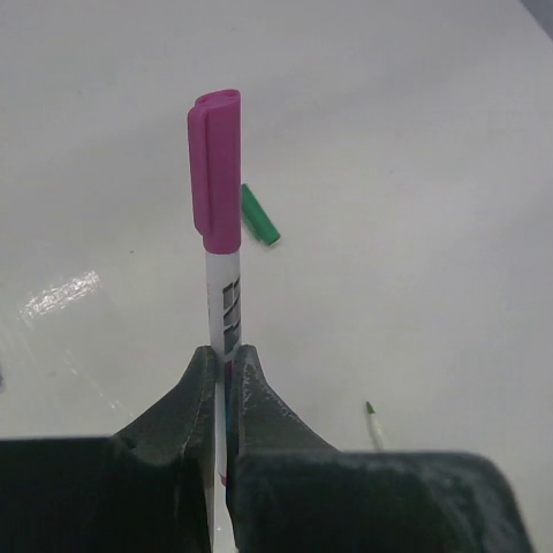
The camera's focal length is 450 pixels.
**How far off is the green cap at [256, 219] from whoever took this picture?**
28.3 centimeters

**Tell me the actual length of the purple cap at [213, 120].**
4.1 centimeters

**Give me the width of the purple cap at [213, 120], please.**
1.2 centimeters

